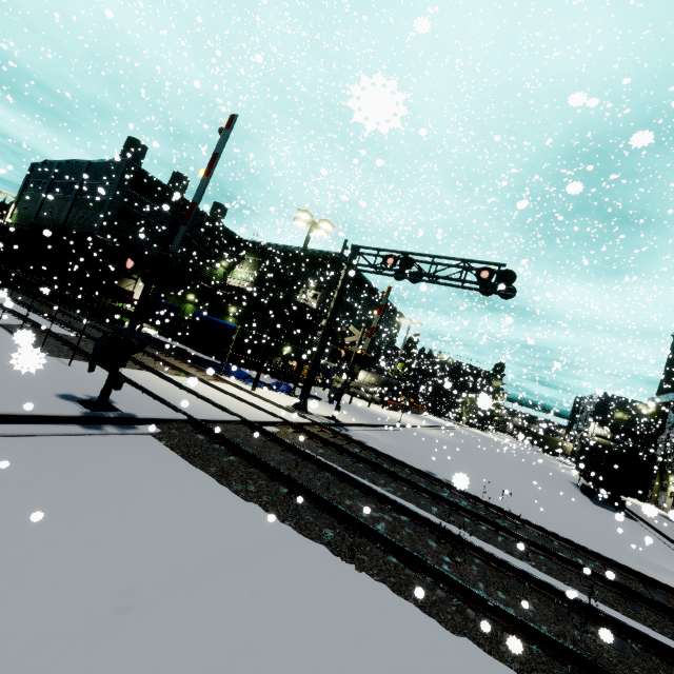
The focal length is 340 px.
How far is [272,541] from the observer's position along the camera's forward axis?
529 centimetres

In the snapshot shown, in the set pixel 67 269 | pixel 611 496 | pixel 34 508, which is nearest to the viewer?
pixel 34 508

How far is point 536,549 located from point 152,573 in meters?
9.04

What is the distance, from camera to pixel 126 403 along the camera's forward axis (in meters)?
8.67

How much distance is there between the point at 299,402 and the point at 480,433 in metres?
55.2

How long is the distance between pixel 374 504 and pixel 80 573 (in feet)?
19.7

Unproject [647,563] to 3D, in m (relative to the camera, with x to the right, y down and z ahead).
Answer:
(10.72, 7.84, 11.65)

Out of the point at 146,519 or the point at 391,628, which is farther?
the point at 146,519

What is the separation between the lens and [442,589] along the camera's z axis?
5.37m

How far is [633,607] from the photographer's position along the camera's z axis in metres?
7.30

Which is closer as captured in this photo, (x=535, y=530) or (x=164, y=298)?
(x=535, y=530)

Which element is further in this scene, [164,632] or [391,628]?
[391,628]

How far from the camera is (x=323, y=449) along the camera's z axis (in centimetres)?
1162

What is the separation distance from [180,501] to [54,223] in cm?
4085

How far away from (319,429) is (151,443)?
7.82m

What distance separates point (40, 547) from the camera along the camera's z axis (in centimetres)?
368

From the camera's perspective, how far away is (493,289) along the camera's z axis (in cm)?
1467

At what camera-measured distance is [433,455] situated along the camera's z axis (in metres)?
18.9

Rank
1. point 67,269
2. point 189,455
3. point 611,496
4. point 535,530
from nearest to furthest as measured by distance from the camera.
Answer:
point 189,455 < point 535,530 < point 611,496 < point 67,269

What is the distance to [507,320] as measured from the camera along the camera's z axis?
281 inches

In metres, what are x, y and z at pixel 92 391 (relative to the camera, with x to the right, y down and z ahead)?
(-6.35, 1.41, 8.73)

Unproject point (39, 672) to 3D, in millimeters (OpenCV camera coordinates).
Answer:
(-2248, 2535, 2547)

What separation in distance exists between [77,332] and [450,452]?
22799 mm
